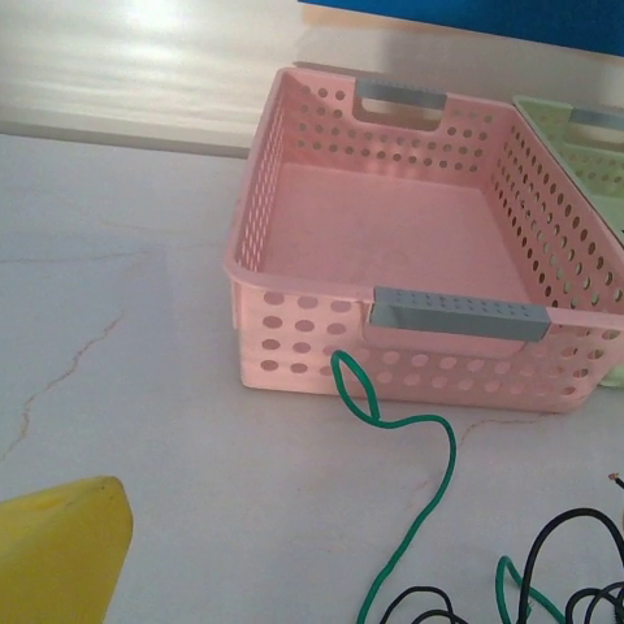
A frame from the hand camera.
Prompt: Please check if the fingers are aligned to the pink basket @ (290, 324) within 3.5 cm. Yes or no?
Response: no

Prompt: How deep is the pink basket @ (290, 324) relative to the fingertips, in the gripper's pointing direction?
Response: 133 mm in the pointing direction.

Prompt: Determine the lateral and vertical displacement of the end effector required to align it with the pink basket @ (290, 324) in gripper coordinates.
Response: You'd move 37 mm left and 32 mm down.

